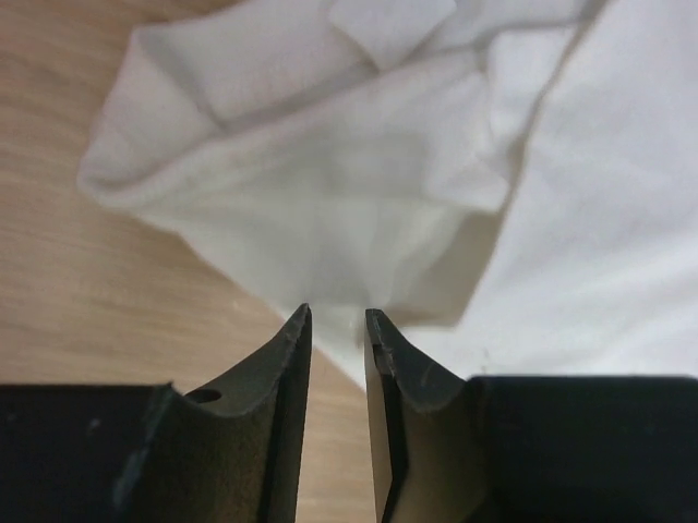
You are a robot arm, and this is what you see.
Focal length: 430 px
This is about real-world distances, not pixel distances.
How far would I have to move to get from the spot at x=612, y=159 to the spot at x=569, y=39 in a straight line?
approx. 0.045 metres
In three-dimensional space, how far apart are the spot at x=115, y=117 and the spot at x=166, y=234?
approx. 0.040 metres
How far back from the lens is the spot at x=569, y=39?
approx. 0.137 metres
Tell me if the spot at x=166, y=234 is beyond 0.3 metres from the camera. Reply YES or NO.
NO
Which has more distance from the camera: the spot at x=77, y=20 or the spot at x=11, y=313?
the spot at x=11, y=313
